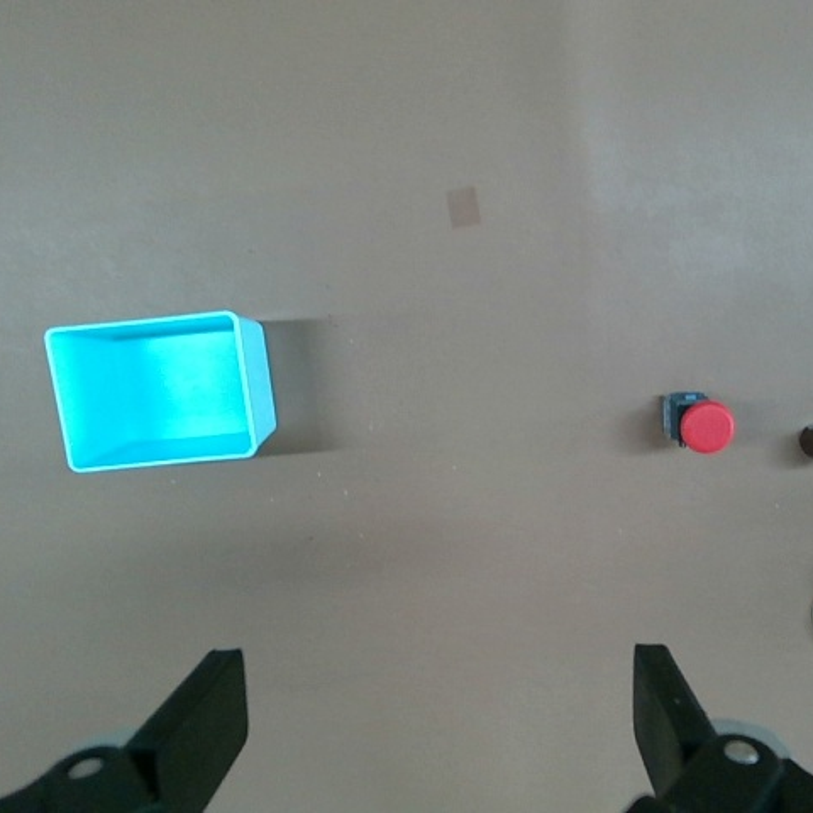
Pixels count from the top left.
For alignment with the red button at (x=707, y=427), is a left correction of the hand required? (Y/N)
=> N
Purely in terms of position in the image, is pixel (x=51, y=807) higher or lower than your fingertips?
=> lower
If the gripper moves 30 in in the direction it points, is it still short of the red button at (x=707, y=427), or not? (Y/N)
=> N
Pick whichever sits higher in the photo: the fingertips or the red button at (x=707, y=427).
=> the red button at (x=707, y=427)
